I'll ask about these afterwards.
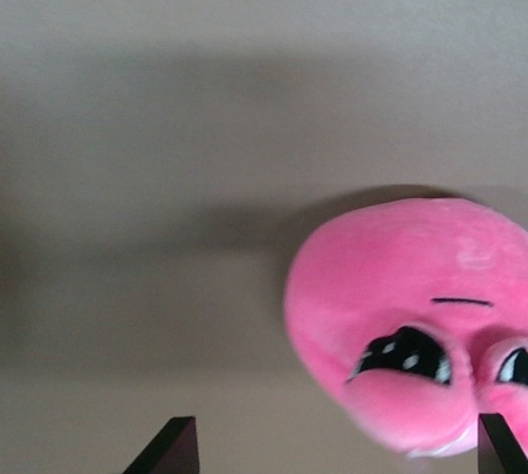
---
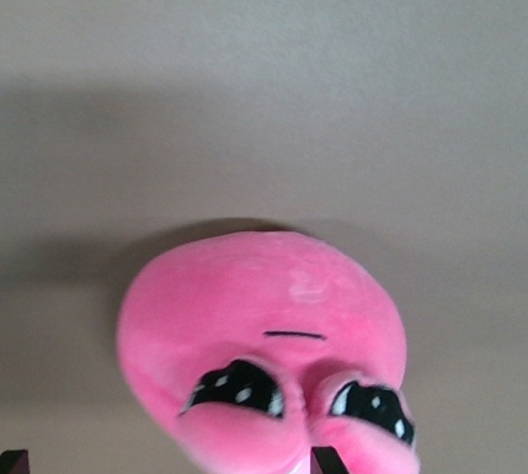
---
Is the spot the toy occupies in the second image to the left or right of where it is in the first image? left
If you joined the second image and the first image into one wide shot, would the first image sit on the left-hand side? yes
